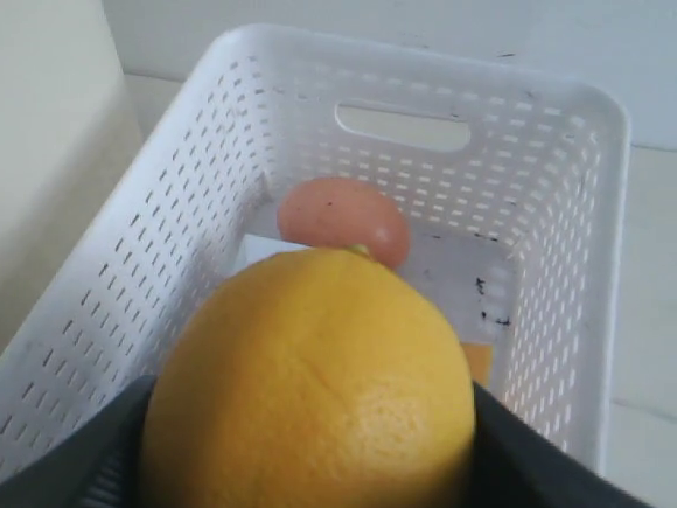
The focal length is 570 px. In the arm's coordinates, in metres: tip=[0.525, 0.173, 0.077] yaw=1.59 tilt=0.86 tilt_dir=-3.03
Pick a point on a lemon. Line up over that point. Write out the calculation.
Lemon: pixel (309, 409)
Going straight down, the gripper lands at: (308, 419)
Error right in the image ≈ 0.003 m
Error up in the image ≈ -0.009 m
Image right, in the arm's axes = (cos(yaw), sin(yaw)) = (cos(1.59), sin(1.59)) = (-0.019, 1.000)
Image up, in the arm's axes = (-sin(yaw), cos(yaw)) = (-1.000, -0.019)
Move = error right * image right + error up * image up = 0.003 * (-0.019, 1.000) + (-0.009) * (-1.000, -0.019) = (0.009, 0.003) m
Goal = tip + move = (0.525, 0.173) + (0.009, 0.003) = (0.534, 0.176) m
Distance to move = sqrt(0.009^2 + 0.003^2) = 0.009 m
Lined up before the move (within 0.02 m)? 0.009 < 0.02, so yes
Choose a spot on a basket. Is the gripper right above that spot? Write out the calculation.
Basket: pixel (165, 234)
Going straight down, the gripper lands at: (308, 419)
Error right in the image ≈ -0.056 m
Error up in the image ≈ 0.077 m
Image right, in the arm's axes = (cos(yaw), sin(yaw)) = (cos(1.59), sin(1.59)) = (-0.019, 1.000)
Image up, in the arm's axes = (-sin(yaw), cos(yaw)) = (-1.000, -0.019)
Move = error right * image right + error up * image up = -0.056 * (-0.019, 1.000) + 0.077 * (-1.000, -0.019) = (-0.076, -0.057) m
Goal = tip + move = (0.525, 0.173) + (-0.076, -0.057) = (0.449, 0.116) m
Distance to move = sqrt((-0.076)^2 + (-0.057)^2) = 0.095 m
Lined up (within 0.02 m)? 0.095 >= 0.02, so no
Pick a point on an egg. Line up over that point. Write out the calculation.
Egg: pixel (341, 217)
Going straight down, the gripper lands at: (308, 419)
Error right in the image ≈ 0.008 m
Error up in the image ≈ 0.096 m
Image right, in the arm's axes = (cos(yaw), sin(yaw)) = (cos(1.59), sin(1.59)) = (-0.019, 1.000)
Image up, in the arm's axes = (-sin(yaw), cos(yaw)) = (-1.000, -0.019)
Move = error right * image right + error up * image up = 0.008 * (-0.019, 1.000) + 0.096 * (-1.000, -0.019) = (-0.096, 0.006) m
Goal = tip + move = (0.525, 0.173) + (-0.096, 0.006) = (0.429, 0.179) m
Distance to move = sqrt((-0.096)^2 + 0.006^2) = 0.096 m
Lined up before the move (within 0.02 m)? 0.096 >= 0.02, so no
